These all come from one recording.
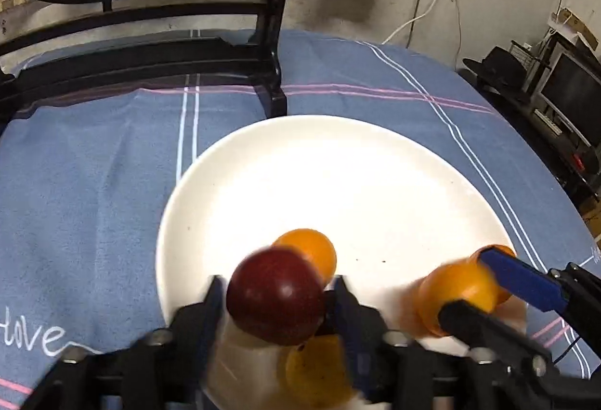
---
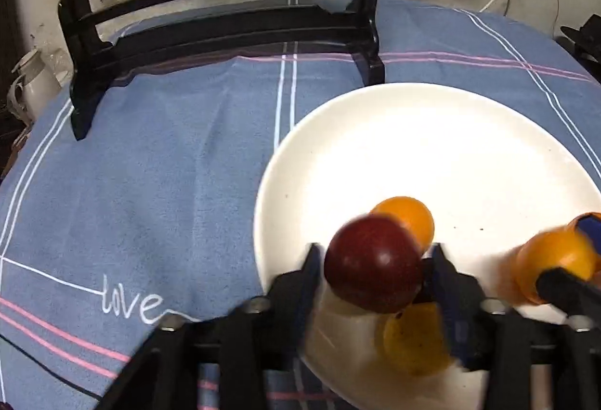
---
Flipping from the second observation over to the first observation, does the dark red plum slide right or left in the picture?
left
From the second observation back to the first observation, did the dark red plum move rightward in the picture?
no
